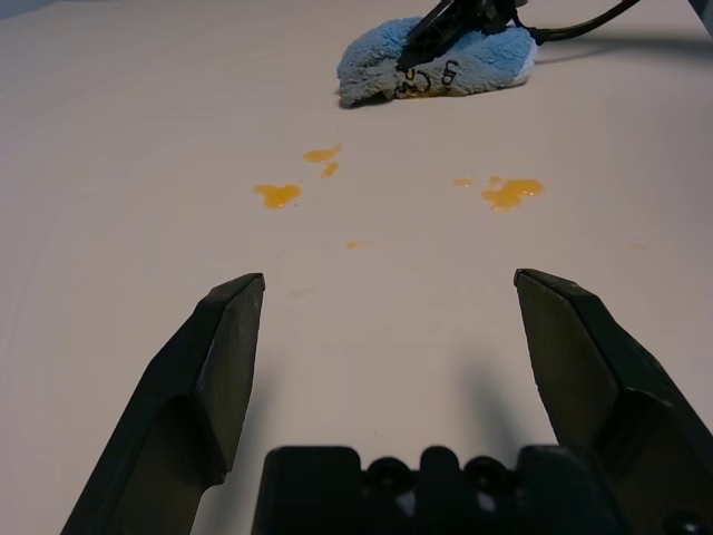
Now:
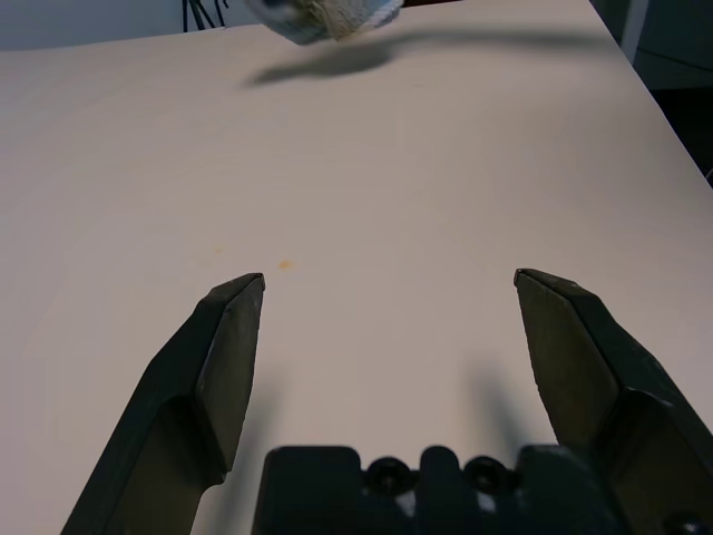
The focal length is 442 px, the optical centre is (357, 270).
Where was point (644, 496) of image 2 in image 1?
on the gripper
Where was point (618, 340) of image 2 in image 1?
on the gripper
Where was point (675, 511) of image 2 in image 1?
on the gripper
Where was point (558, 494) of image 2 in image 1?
on the gripper
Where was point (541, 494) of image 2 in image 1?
on the gripper
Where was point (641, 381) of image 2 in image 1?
on the gripper
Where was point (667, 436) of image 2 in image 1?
on the gripper
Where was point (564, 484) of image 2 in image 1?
on the gripper
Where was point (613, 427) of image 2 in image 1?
on the gripper
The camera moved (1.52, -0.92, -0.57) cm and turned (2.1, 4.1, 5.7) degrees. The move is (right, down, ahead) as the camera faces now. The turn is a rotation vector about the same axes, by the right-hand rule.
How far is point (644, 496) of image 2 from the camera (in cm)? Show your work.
Match in image 1: it moves with the camera, so can't triangulate
Depth by eye ≈ 7.8 cm
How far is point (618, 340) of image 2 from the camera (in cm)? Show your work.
Match in image 1: it moves with the camera, so can't triangulate
Depth by eye ≈ 9.0 cm
